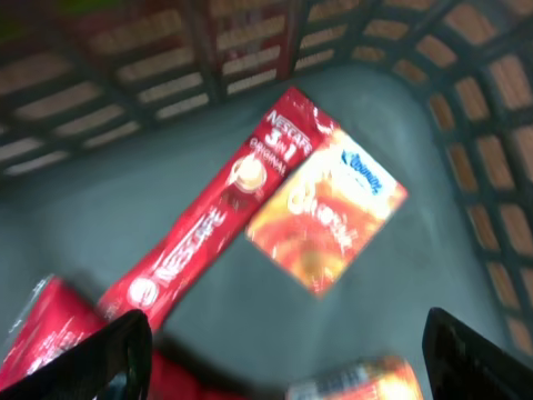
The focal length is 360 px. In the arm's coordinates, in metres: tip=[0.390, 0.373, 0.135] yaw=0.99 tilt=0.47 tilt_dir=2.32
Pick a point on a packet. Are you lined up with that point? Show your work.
Packet: pixel (295, 127)
Where the gripper would land: (263, 258)
Error right in the picture ≈ 0.017 m
Error up in the picture ≈ 0.074 m
Picture right, in the arm's axes = (cos(yaw), sin(yaw)) = (cos(0.99), sin(0.99)) = (0.549, 0.836)
Picture up, in the arm's axes = (-sin(yaw), cos(yaw)) = (-0.836, 0.549)
Move = error right × picture right + error up × picture up = 0.017 × (0.549, 0.836) + 0.074 × (-0.836, 0.549) = (-0.053, 0.055) m
Goal = tip + move = (0.390, 0.373) + (-0.053, 0.055) = (0.337, 0.428) m
Distance to move = √((-0.053)² + 0.055²) = 0.076 m
Lined up (within 0.02 m)? 0.076 ≥ 0.02, so no
